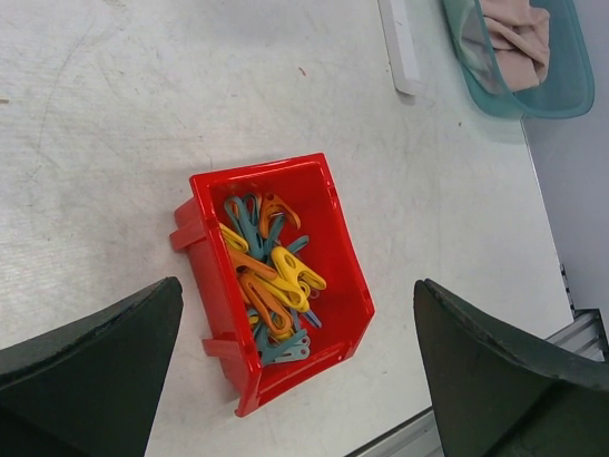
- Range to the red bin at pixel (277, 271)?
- 366 mm
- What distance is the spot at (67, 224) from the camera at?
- 321 mm
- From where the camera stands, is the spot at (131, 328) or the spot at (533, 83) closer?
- the spot at (131, 328)
